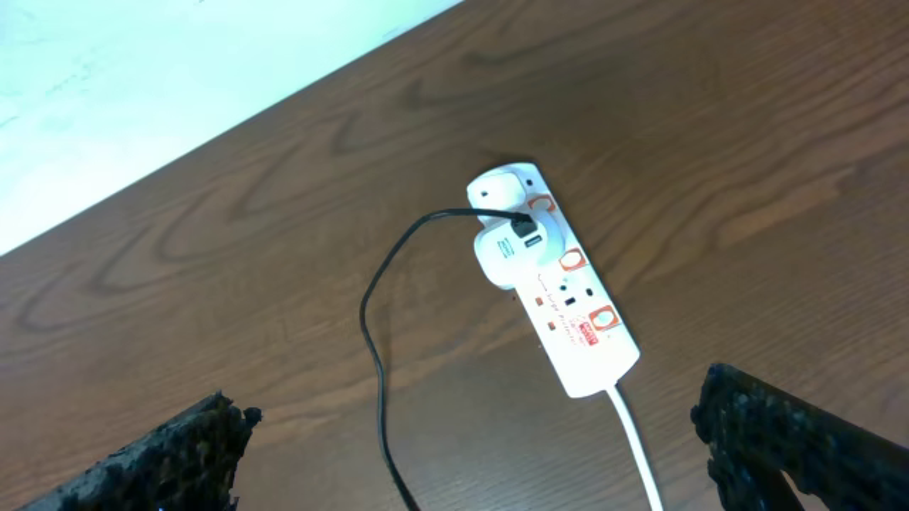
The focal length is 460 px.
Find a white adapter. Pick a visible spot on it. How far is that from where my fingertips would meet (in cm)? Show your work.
Where the fingertips would meet: at (449, 422), depth ≈ 9.5 cm
White adapter: at (534, 261), depth ≈ 36.2 cm
Ahead = object depth - fingertip depth = 36.2 - 9.5 = 26.7 cm
Right of the fingertips ≈ 6.6 cm
Down from the fingertips ≈ -2.8 cm
Straight-line distance = √(ahead² + right² + down²) = √(26.7² + 6.6² + (-2.8)²) = 27.6 cm
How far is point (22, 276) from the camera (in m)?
0.571
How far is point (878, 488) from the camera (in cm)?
5.6
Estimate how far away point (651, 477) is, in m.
0.353
